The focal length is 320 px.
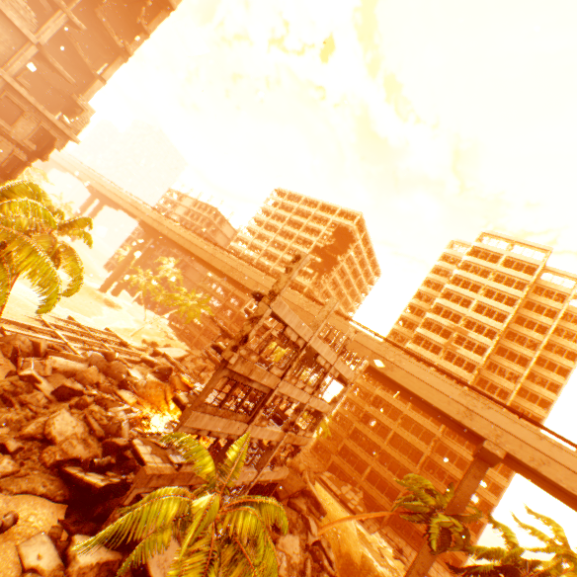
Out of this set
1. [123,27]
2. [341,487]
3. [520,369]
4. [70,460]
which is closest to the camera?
[70,460]

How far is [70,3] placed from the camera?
22.8 meters

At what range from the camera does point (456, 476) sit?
1771 inches

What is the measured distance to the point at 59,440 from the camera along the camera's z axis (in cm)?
1556

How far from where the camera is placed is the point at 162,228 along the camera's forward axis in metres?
62.5

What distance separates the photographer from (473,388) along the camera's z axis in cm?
3004

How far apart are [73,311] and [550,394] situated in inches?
2938

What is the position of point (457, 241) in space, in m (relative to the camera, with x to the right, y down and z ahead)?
(32.17, -8.82, 61.35)

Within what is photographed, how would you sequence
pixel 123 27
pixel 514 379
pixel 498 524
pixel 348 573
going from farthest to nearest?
1. pixel 514 379
2. pixel 123 27
3. pixel 348 573
4. pixel 498 524

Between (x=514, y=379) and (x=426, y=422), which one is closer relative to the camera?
(x=426, y=422)

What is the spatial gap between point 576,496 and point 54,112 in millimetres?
56172

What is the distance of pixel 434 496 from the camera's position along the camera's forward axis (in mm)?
24819

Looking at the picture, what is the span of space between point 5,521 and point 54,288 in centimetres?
874

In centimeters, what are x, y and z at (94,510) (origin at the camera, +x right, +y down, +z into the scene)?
(-878, 1004, 1379)

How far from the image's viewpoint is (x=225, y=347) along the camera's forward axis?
14.6 meters

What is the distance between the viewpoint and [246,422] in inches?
671

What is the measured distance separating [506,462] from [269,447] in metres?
29.1

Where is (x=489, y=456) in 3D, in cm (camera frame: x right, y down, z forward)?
(1808, 1523, 2859)

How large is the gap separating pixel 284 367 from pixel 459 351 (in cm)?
4001

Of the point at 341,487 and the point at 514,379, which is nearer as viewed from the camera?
the point at 341,487

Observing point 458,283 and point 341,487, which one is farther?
point 458,283

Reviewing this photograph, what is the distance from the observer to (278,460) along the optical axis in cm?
2514

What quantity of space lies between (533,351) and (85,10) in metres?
66.6
